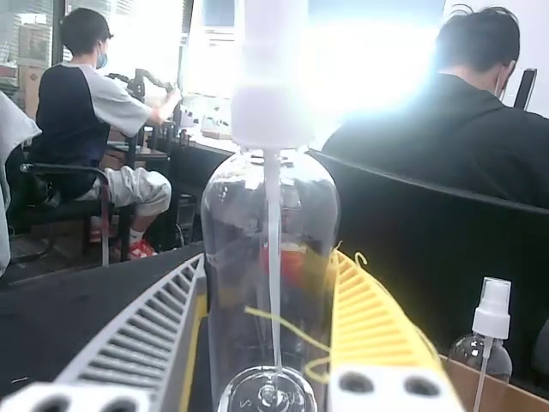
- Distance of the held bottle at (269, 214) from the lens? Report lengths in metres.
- 0.102 metres.
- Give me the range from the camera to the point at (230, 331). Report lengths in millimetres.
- 114 millimetres.
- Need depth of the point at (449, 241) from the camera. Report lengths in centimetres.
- 56.4 centimetres.
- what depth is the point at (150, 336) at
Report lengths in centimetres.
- 9.1 centimetres.
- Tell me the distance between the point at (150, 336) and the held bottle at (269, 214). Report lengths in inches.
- 1.6 inches.
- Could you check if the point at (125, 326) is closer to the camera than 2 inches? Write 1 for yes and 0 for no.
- 0
